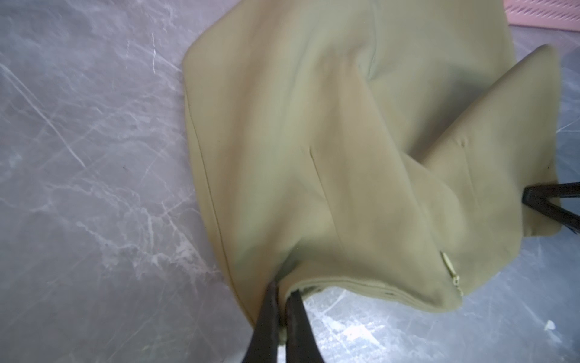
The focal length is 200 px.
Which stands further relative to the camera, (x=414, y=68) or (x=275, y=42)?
(x=414, y=68)

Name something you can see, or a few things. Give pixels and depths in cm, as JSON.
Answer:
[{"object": "green skirt", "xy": [313, 141], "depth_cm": 15.6}, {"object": "zip", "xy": [450, 270], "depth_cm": 15.4}]

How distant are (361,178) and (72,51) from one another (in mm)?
245

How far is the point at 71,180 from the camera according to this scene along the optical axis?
0.451ft

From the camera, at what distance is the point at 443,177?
15.9 cm

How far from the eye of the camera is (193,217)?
0.15m

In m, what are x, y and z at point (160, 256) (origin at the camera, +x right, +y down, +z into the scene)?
(-0.081, 0.049, 0.135)

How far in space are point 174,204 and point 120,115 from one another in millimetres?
79

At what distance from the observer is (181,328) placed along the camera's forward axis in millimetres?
126

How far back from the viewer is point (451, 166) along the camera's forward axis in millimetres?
158

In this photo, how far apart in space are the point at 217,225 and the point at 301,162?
0.237 ft

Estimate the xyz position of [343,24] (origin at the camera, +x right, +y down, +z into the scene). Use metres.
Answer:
(0.056, -0.132, 0.187)

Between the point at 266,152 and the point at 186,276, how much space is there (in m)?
0.10

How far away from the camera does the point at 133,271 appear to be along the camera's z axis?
0.13m

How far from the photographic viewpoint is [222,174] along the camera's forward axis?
0.15m

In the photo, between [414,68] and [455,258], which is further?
[414,68]

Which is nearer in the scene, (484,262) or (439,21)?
(484,262)

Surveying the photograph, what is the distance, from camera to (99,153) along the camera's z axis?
14.6 centimetres
